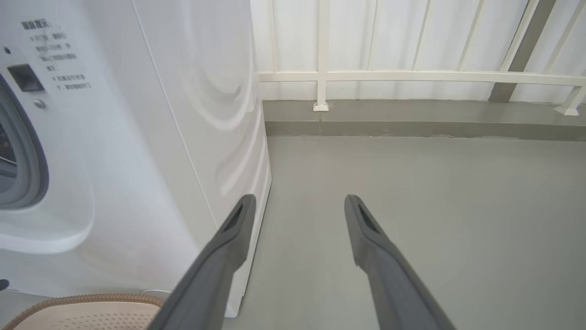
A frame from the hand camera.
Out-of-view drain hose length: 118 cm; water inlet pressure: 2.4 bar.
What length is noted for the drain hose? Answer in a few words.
118 cm
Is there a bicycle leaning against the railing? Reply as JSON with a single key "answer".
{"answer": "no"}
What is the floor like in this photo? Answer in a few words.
Smooth, plain grey floor
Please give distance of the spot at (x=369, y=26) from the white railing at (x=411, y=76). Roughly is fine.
10 inches
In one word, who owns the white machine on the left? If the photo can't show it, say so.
Unknown
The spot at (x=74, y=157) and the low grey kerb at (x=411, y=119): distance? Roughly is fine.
40 inches
